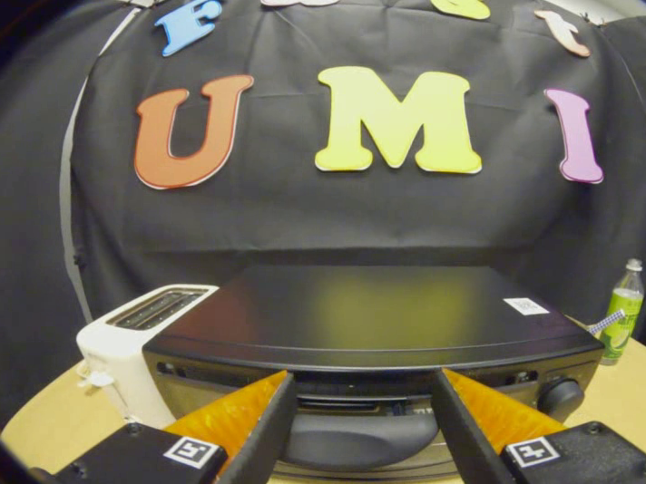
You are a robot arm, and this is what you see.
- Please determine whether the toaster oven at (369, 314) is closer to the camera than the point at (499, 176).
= Yes
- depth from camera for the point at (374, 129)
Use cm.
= 55.8
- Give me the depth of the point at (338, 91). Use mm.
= 574
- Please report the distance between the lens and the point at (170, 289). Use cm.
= 38.3
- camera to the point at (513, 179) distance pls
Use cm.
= 51.2
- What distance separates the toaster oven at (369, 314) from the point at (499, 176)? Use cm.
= 49.9
